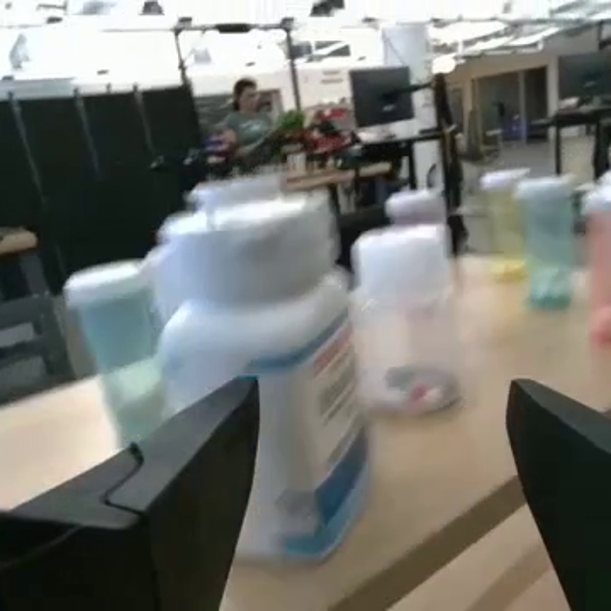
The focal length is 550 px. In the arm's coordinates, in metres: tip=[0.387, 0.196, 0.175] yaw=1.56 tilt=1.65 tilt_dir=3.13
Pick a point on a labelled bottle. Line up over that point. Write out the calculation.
Labelled bottle: pixel (282, 391)
Where the gripper would land: (415, 584)
Error right in the picture ~ -0.023 m
Error up in the picture ~ 0.008 m
Picture right, in the arm's axes = (cos(yaw), sin(yaw)) = (cos(1.56), sin(1.56)) = (0.011, 1.000)
Picture up, in the arm's axes = (-sin(yaw), cos(yaw)) = (-1.000, 0.011)
Move = error right * picture right + error up * picture up = -0.023 * (0.011, 1.000) + 0.008 * (-1.000, 0.011) = (-0.008, -0.023) m
New position = tip + move = (0.387, 0.196) + (-0.008, -0.023) = (0.379, 0.173) m
Distance to move = sqrt((-0.008)**2 + (-0.023)**2) = 0.024 m
Lined up before moving (within 0.02 m)? 0.024 >= 0.02, so no
